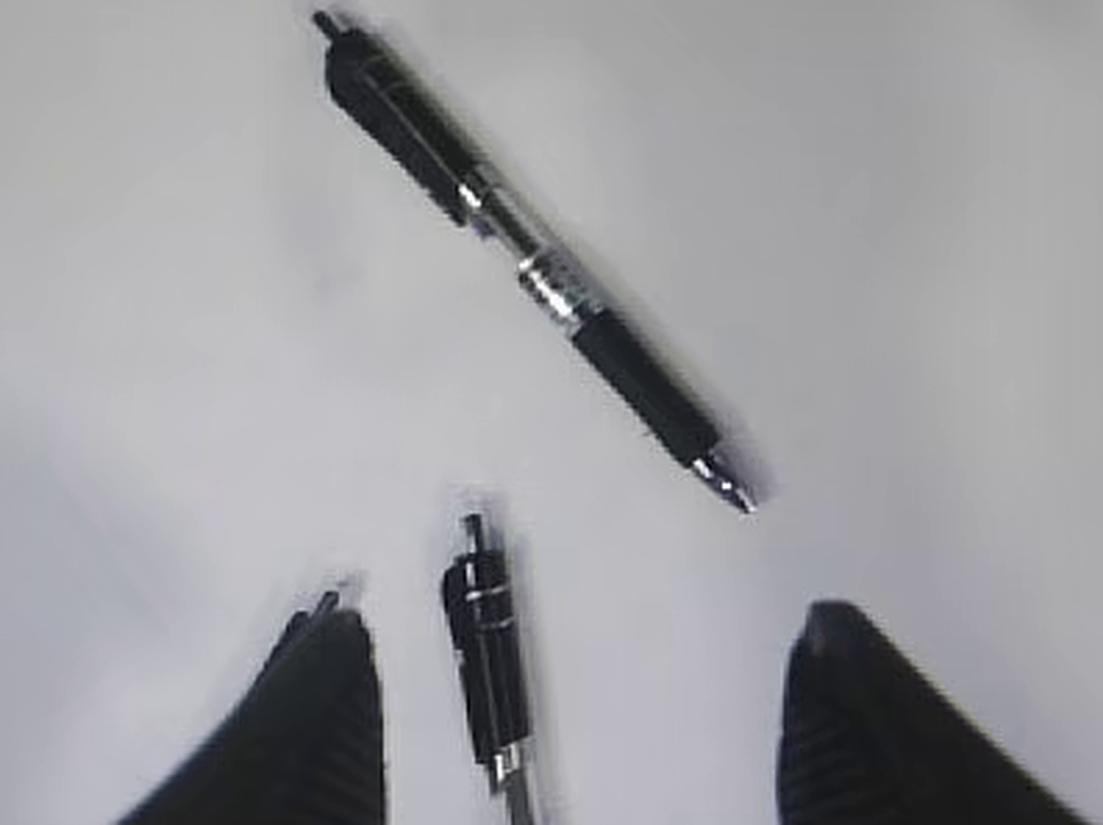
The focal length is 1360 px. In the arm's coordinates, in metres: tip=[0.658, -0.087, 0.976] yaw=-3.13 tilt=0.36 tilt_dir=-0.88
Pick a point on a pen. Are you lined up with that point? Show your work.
Pen: pixel (373, 87)
Where the gripper would land: (753, 358)
Offset right in the image ≈ -0.085 m
Offset up in the image ≈ 0.060 m
Image right, in the arm's axes = (cos(yaw), sin(yaw)) = (cos(-3.13), sin(-3.13)) = (-1.000, -0.012)
Image up, in the arm's axes = (-sin(yaw), cos(yaw)) = (0.012, -1.000)
Move = offset right * image right + offset up * image up = -0.085 * (-1.000, -0.012) + 0.060 * (0.012, -1.000) = (0.086, -0.059) m
Target = tip + move = (0.658, -0.087) + (0.086, -0.059) = (0.744, -0.146) m
Length of the move = sqrt(0.086^2 + (-0.059)^2) = 0.104 m
Lined up (within 0.02 m)? 0.104 >= 0.02, so no
